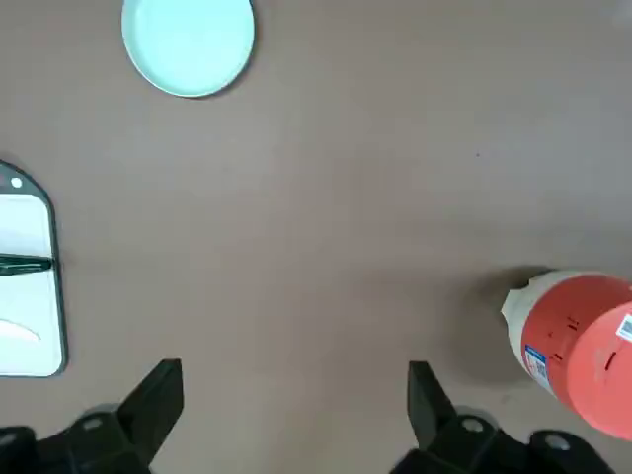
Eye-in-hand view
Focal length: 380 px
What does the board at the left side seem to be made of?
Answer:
It seems to be made of plastic.
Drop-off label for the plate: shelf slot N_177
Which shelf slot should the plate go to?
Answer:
The plate should go to shelf slot N_177.
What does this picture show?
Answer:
Your black gripper fingers are over a plain beige-grey surface with a light turquoise round plate, a white board with a dark edge and a red and white container around the sides.
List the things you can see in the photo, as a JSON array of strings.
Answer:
["light turquoise plate", "white cutting board with dark edge", "knife with dark handle", "red and white container", "black gripper fingers"]
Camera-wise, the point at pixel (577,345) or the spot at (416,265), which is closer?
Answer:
The point at pixel (577,345).
